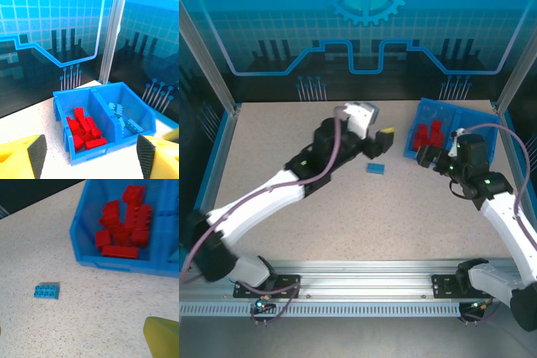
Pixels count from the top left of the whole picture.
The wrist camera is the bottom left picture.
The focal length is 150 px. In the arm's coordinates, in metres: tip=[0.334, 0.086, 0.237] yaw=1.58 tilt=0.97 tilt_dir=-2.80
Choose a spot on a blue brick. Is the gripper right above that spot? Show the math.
Blue brick: at (47, 291)
Spot straight below the gripper: (122, 333)
Error right in the image ~ -0.161 m
Error up in the image ~ 0.099 m
Image right, in the arm's axes = (cos(yaw), sin(yaw)) = (cos(1.58), sin(1.58)) = (-0.009, 1.000)
Image up, in the arm's axes = (-sin(yaw), cos(yaw)) = (-1.000, -0.009)
Move = error right * image right + error up * image up = -0.161 * (-0.009, 1.000) + 0.099 * (-1.000, -0.009) = (-0.098, -0.162) m
Goal = tip + move = (0.334, 0.086) + (-0.098, -0.162) = (0.236, -0.076) m
Distance to move = sqrt((-0.098)**2 + (-0.162)**2) = 0.189 m
Lined up (within 0.02 m)? 0.189 >= 0.02, so no
